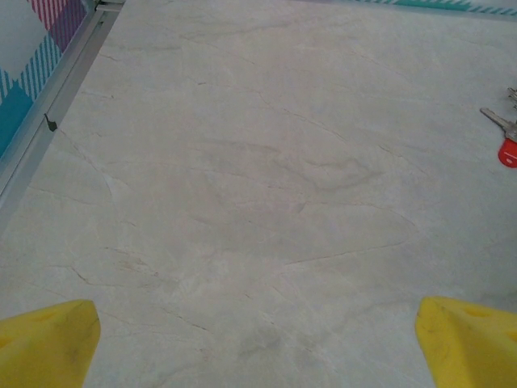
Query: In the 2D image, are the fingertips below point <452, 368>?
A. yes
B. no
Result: B. no
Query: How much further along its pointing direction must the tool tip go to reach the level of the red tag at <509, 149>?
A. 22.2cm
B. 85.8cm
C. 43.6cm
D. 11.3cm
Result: A. 22.2cm
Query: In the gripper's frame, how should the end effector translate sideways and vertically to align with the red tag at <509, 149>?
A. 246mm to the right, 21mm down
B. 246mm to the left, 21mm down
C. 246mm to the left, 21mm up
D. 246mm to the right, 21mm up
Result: A. 246mm to the right, 21mm down
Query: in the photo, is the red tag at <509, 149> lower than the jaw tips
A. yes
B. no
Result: B. no
